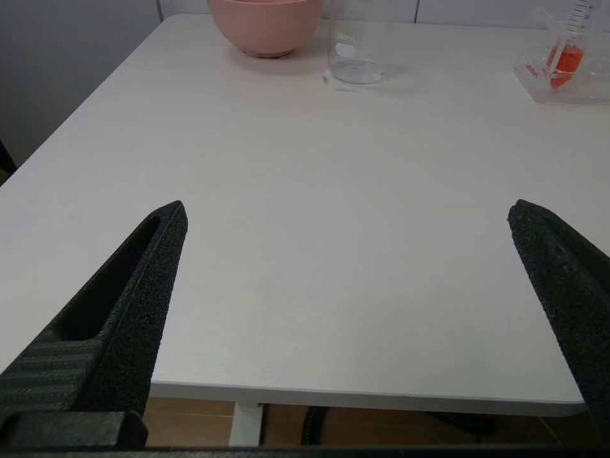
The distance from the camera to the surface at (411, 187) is 34cm.
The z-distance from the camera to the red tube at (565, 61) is 45cm.
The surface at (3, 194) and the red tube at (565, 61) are 57cm apart.
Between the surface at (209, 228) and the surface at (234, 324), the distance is 9cm.
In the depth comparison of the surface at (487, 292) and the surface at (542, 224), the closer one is the surface at (542, 224).
